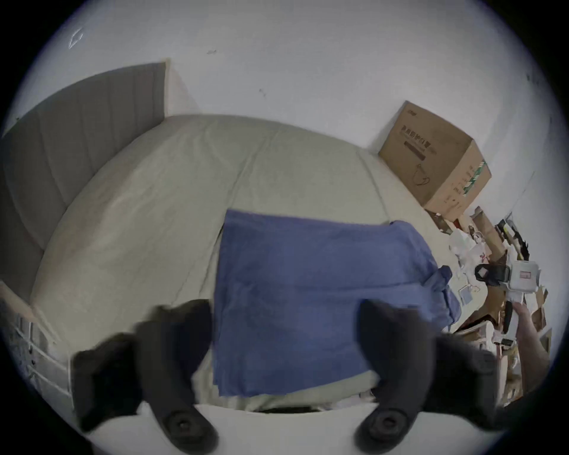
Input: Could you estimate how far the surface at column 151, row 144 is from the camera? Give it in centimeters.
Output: 48 centimeters.
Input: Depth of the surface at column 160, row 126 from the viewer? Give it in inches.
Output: 24 inches.
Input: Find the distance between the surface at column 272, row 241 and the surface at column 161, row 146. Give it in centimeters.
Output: 57 centimeters.
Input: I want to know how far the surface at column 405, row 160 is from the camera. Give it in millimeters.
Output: 856 millimeters.
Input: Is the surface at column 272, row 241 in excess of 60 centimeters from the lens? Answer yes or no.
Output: No.
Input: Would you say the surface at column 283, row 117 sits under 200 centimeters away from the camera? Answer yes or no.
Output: Yes.
